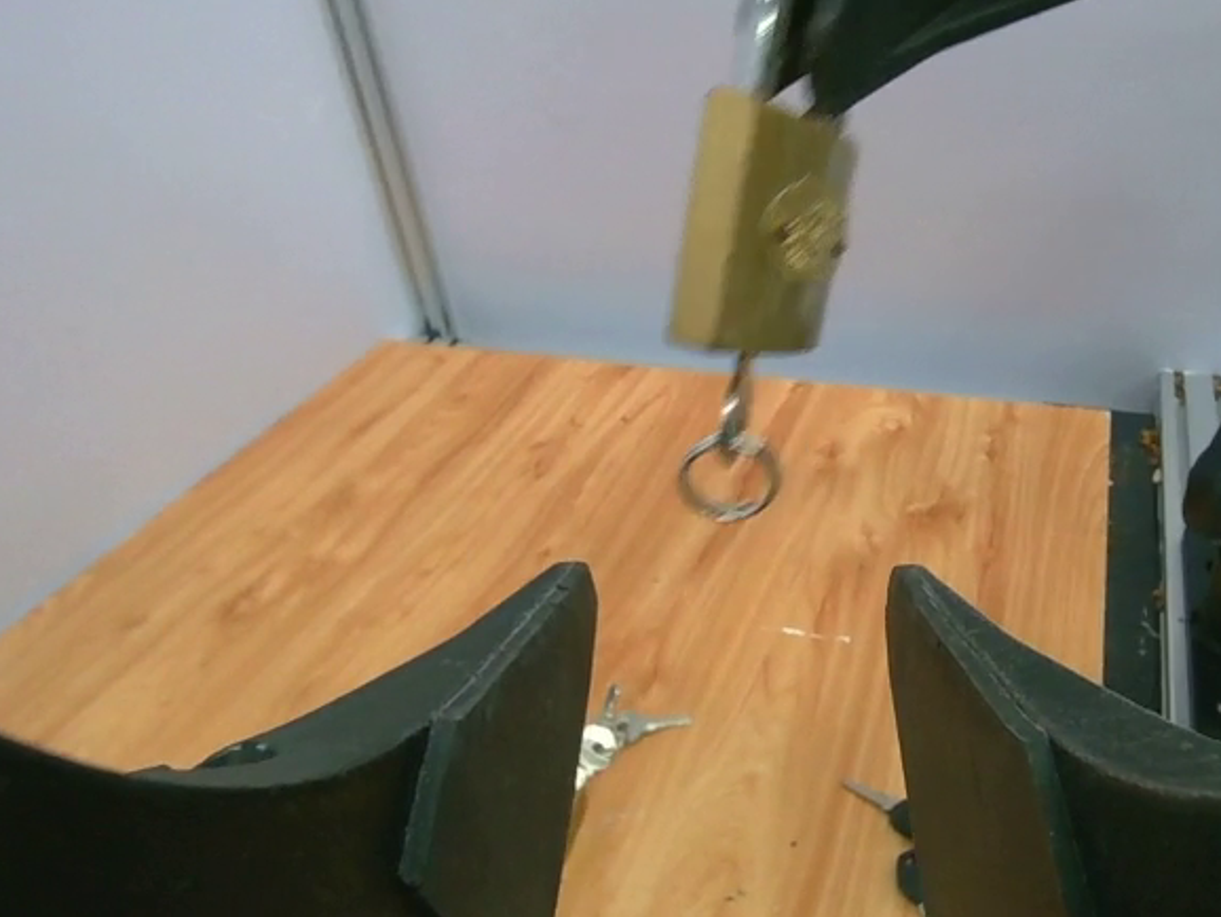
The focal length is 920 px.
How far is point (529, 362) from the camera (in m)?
0.876
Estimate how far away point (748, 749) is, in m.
0.491
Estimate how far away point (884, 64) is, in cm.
12.8
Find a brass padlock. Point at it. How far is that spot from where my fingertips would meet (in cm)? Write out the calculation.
Where the fingertips would meet: at (732, 575), depth: about 14.9 cm
Brass padlock: at (761, 256), depth: about 11.3 cm
Ahead = object depth - fingertip depth = 11.3 - 14.9 = -3.6 cm
Right of the fingertips: about 0.4 cm
Down from the fingertips: about -4.4 cm
Straight-line distance = sqrt(ahead^2 + right^2 + down^2) = sqrt((-3.6)^2 + 0.4^2 + (-4.4)^2) = 5.7 cm
